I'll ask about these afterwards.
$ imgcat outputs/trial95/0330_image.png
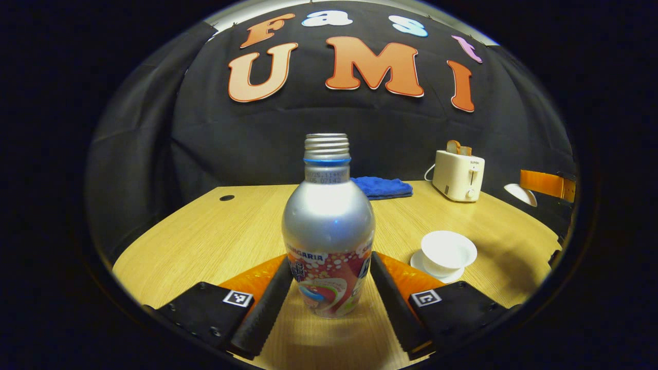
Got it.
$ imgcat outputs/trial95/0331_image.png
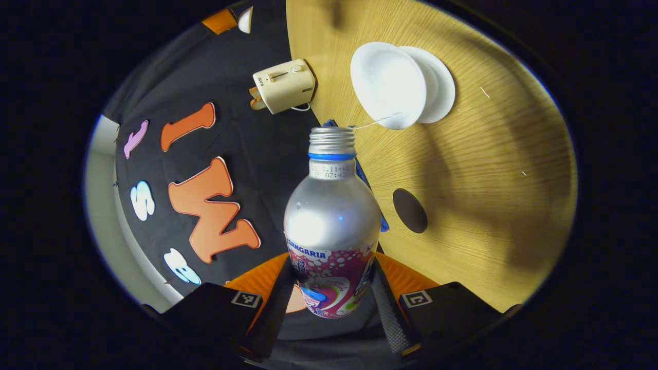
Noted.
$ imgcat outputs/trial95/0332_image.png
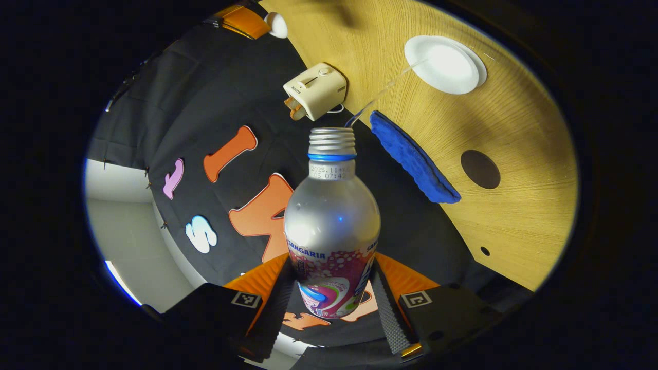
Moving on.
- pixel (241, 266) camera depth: 62.9 cm.
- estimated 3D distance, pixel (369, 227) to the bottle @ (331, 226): 2.3 cm.
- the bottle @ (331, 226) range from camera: 8.5 cm.
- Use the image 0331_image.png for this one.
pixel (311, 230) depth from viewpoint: 8.6 cm.
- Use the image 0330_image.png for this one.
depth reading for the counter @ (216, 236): 30.7 cm.
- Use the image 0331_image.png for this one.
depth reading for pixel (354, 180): 9.7 cm.
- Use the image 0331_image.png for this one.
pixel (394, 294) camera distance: 7.3 cm.
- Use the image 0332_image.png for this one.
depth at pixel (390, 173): 61.0 cm.
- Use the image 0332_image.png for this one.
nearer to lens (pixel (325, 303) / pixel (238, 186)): Pixel (325, 303).
